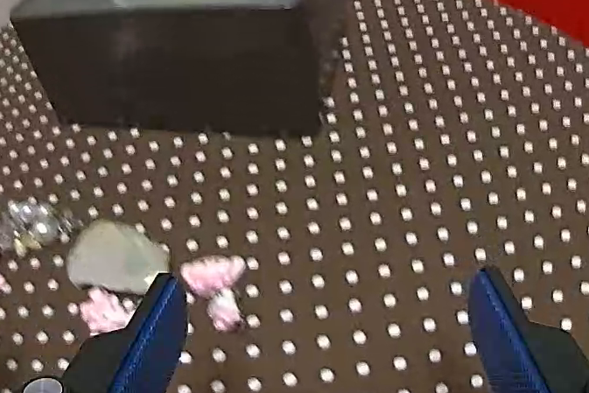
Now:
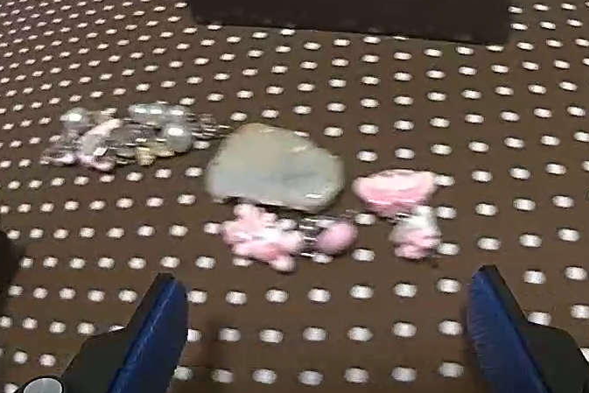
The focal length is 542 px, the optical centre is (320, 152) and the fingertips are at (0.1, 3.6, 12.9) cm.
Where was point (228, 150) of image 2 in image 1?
[83, 243]
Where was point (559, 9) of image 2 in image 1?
[372, 96]
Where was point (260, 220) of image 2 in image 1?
[108, 302]
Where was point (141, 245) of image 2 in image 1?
[20, 323]
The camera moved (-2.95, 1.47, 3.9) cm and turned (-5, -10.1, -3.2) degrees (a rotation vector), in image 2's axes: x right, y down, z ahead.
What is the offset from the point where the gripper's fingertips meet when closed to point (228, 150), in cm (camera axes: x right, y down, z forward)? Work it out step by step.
In image 1: (83, 243)
Lens distortion: too large to triangulate
Depth ≈ 17.6 cm
Right of the camera = (x − centre x) × depth / focal length = (228 − 320) × 17.6 / 542 = -3.0 cm
Down from the camera = (y − centre y) × depth / focal length = (150 − 152) × 17.6 / 542 = -0.1 cm
Offset = (right, down, depth) − fingertips = (-3.0, -0.1, 17.6) − (0.1, 3.6, 12.9) = (-3.1, -3.7, 4.7) cm
Between the fingers? no
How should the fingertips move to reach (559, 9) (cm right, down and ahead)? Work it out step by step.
In image 1: (372, 96)
Lens distortion: too large to triangulate
Depth ≈ 20.7 cm
Right of the camera ≈ 10.1 cm
Down from the camera ≈ -6.0 cm
Offset = (right, down, depth) − fingertips = (10.1, -6.0, 20.7) − (0.1, 3.6, 12.9) = (10.0, -9.6, 7.8) cm
Between the fingers? no
